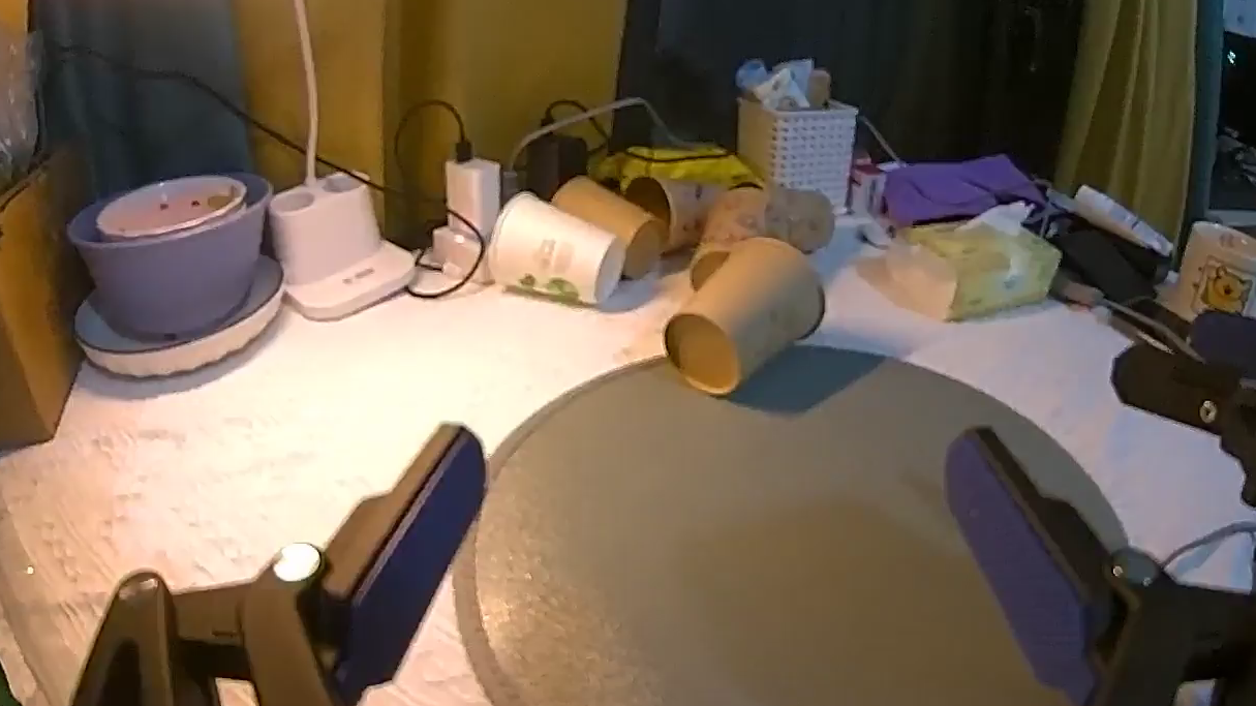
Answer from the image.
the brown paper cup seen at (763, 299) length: 10 centimetres.
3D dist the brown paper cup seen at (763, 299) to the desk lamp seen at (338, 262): 32 centimetres.
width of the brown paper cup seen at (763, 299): 6 centimetres.
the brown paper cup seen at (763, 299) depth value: 35 centimetres.
